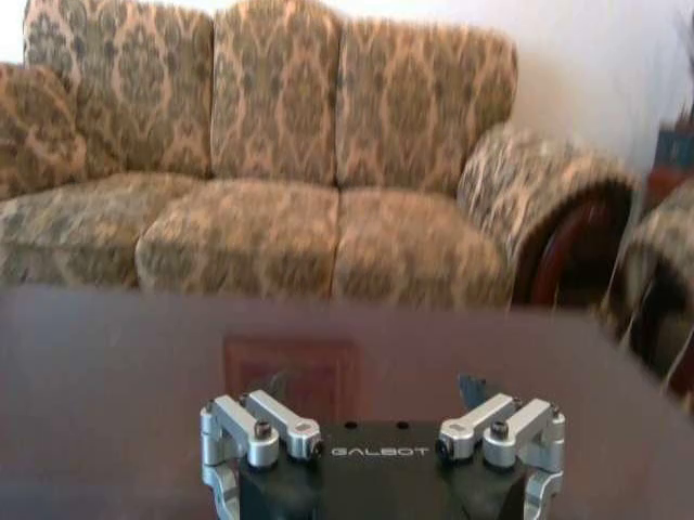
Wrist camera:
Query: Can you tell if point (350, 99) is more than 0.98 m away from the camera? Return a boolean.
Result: true
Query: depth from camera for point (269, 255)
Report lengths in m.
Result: 0.984 m
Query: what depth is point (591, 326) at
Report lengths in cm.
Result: 64.6 cm
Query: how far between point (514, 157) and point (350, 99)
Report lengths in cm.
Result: 67.5 cm
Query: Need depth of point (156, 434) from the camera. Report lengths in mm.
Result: 405 mm
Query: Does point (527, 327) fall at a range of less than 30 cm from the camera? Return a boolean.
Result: false
